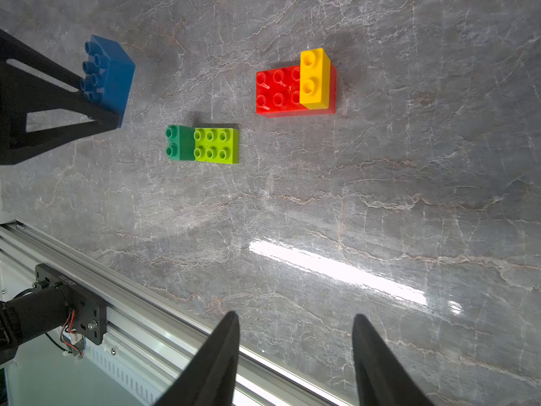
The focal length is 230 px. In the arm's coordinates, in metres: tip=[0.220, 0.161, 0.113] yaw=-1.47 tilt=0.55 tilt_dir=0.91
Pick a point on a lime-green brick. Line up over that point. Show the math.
Lime-green brick: at (216, 141)
Going straight down, the gripper lands at: (345, 249)
Error right in the image: about -0.126 m
Error up in the image: about 0.088 m
Image right, in the arm's axes = (cos(yaw), sin(yaw)) = (cos(-1.47), sin(-1.47)) = (0.101, -0.995)
Image up, in the arm's axes = (-sin(yaw), cos(yaw)) = (0.995, 0.101)
Move = error right * image right + error up * image up = -0.126 * (0.101, -0.995) + 0.088 * (0.995, 0.101) = (0.075, 0.134) m
Goal = tip + move = (0.220, 0.161) + (0.075, 0.134) = (0.295, 0.295) m
Distance to move = sqrt(0.075^2 + 0.134^2) = 0.154 m
Lined up already (within 0.02 m)? 0.154 >= 0.02, so no
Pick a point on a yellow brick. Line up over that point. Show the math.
Yellow brick: at (315, 62)
Going straight down, the gripper lands at: (345, 249)
Error right in the image: about -0.015 m
Error up in the image: about 0.126 m
Image right, in the arm's axes = (cos(yaw), sin(yaw)) = (cos(-1.47), sin(-1.47)) = (0.101, -0.995)
Image up, in the arm's axes = (-sin(yaw), cos(yaw)) = (0.995, 0.101)
Move = error right * image right + error up * image up = -0.015 * (0.101, -0.995) + 0.126 * (0.995, 0.101) = (0.124, 0.028) m
Goal = tip + move = (0.220, 0.161) + (0.124, 0.028) = (0.344, 0.189) m
Distance to move = sqrt(0.124^2 + 0.028^2) = 0.127 m
Lined up already (within 0.02 m)? 0.127 >= 0.02, so no
